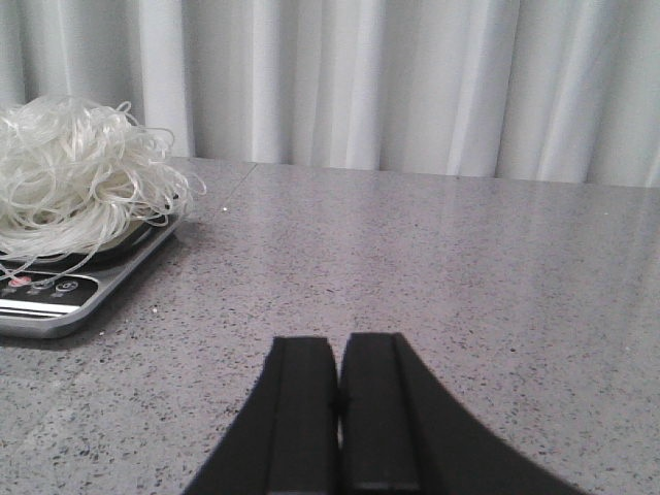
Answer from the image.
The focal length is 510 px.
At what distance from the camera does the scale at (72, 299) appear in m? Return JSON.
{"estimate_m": 0.296}
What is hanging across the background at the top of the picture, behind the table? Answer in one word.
Curtain
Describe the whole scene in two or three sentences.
A speckled grey-pink tabletop fills most of the view, with a pale, pleated curtain behind it. On the left, a tangled heap of thin, whitish strands sits on a flat silver-and-black device that looks like a kitchen scale. Two dark gripper fingers reach in from the bottom edge.
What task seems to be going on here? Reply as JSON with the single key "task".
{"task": "weighing a heap of thin whitish strands on a scale"}
